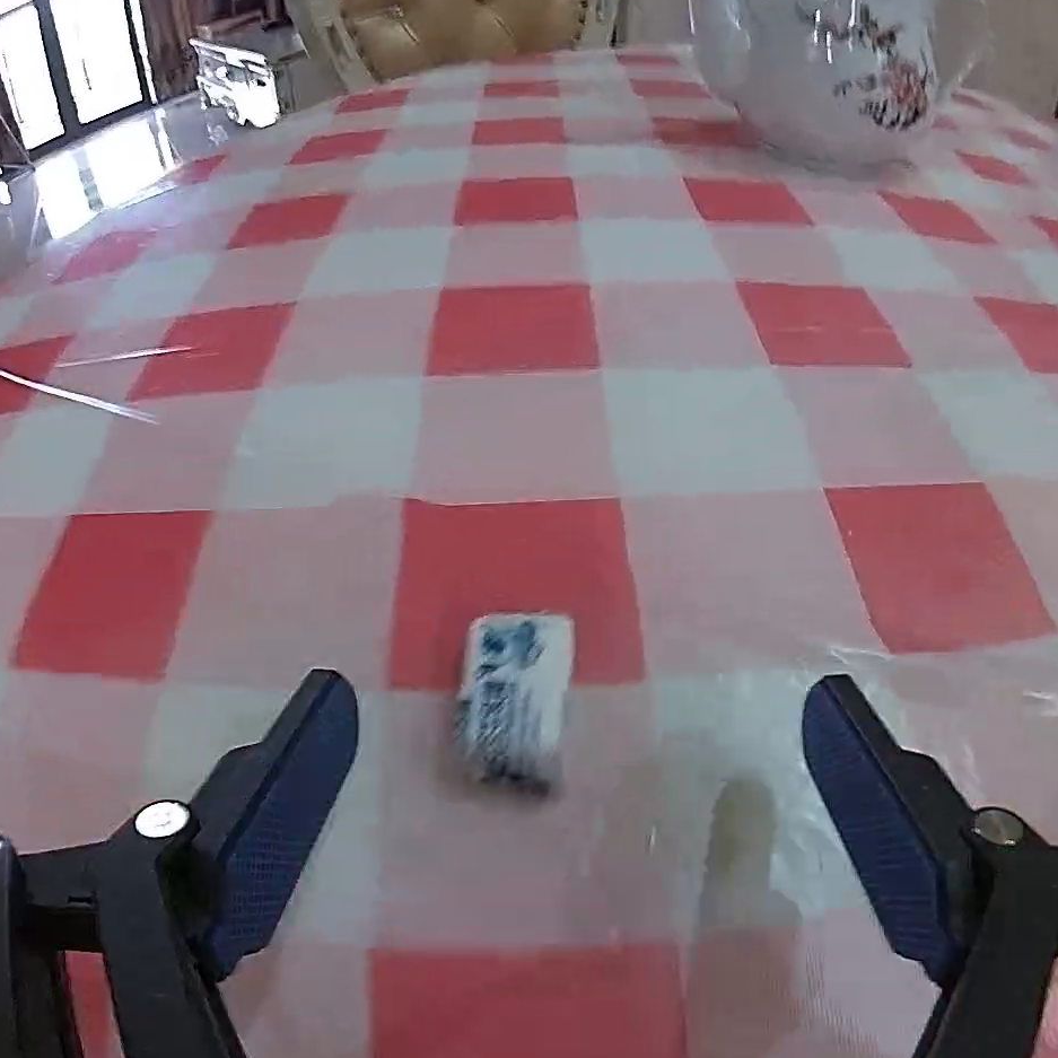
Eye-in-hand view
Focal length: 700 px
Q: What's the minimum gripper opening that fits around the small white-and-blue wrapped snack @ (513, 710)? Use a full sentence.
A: Edge to edge, the small white-and-blue wrapped snack @ (513, 710) spans 20 mm.
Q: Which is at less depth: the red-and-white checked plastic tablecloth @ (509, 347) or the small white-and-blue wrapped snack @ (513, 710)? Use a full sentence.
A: Comparing the red-and-white checked plastic tablecloth @ (509, 347) with the small white-and-blue wrapped snack @ (513, 710), the nearer to the camera is the small white-and-blue wrapped snack.
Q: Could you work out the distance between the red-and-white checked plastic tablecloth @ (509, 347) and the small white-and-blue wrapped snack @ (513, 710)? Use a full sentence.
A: The real-world distance between the red-and-white checked plastic tablecloth @ (509, 347) and the small white-and-blue wrapped snack @ (513, 710) is approximately 133 mm.
